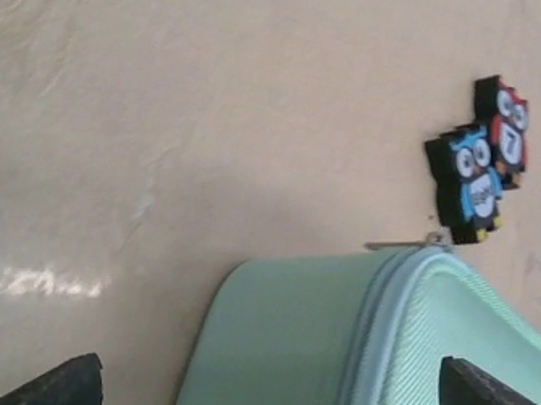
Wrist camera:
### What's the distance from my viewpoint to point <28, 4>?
22 cm

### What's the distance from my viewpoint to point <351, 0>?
35 cm

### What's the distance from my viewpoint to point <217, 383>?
22 cm

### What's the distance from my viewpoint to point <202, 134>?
27 cm

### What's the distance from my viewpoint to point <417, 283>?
20 cm

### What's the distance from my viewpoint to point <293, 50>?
31 cm

